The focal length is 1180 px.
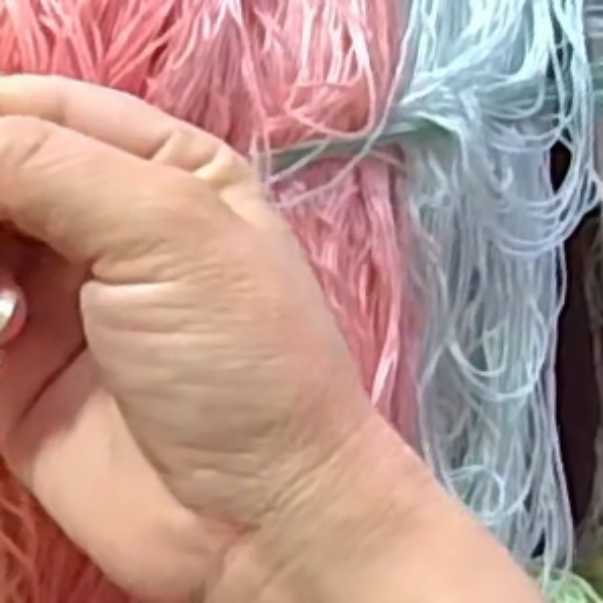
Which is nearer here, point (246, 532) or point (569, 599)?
point (246, 532)

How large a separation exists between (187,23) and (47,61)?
0.040 meters

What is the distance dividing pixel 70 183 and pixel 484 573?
9.5 centimetres

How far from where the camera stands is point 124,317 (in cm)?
19.6

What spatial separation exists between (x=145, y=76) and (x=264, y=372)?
0.372 ft

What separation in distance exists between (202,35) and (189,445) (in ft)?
0.423

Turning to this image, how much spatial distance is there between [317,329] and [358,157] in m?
0.130

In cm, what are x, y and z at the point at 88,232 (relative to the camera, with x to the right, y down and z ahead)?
(-3.5, -1.1, 19.6)

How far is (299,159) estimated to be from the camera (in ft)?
1.033

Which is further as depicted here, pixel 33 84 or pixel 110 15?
pixel 110 15

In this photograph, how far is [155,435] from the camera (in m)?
0.200

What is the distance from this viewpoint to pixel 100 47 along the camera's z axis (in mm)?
277

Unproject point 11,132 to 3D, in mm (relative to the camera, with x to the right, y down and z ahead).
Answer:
(-48, -28, 196)

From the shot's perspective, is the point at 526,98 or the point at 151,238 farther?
the point at 526,98

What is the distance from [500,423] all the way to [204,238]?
0.624 feet

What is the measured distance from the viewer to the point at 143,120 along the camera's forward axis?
0.221 meters

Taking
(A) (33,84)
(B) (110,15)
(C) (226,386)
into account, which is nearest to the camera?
(C) (226,386)

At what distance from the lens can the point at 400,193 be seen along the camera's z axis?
0.343 m

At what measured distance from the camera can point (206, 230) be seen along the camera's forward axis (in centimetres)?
19.7

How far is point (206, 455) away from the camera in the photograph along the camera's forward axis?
0.651ft

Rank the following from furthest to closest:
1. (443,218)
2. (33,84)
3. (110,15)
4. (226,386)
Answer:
(443,218) → (110,15) → (33,84) → (226,386)

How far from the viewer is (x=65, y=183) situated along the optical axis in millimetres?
194

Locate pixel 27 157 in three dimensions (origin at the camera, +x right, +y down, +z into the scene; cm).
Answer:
(-4.5, -2.4, 19.5)
